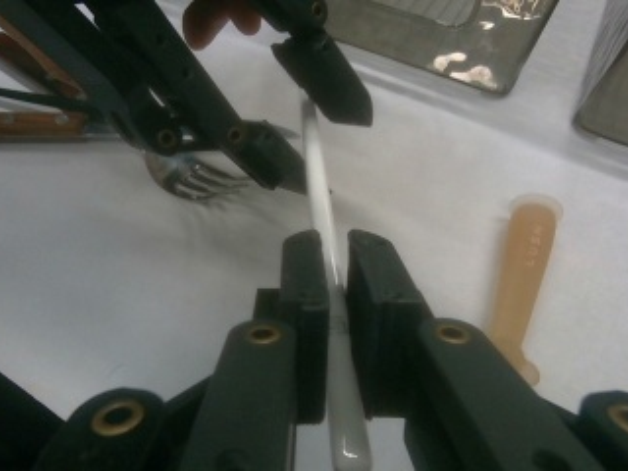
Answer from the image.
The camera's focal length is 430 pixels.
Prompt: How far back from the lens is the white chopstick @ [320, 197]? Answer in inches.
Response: approx. 4.6 inches

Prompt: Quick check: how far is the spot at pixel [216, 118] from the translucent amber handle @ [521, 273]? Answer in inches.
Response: approx. 5.0 inches

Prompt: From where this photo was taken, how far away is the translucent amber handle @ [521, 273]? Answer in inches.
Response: approx. 6.6 inches

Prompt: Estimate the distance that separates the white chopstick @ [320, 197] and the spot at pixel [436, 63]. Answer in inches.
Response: approx. 6.7 inches

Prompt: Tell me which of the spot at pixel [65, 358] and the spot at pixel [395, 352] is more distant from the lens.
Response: the spot at pixel [65, 358]

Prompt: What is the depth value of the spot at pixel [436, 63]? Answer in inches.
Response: approx. 9.7 inches

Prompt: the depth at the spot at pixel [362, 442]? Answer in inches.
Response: approx. 2.9 inches

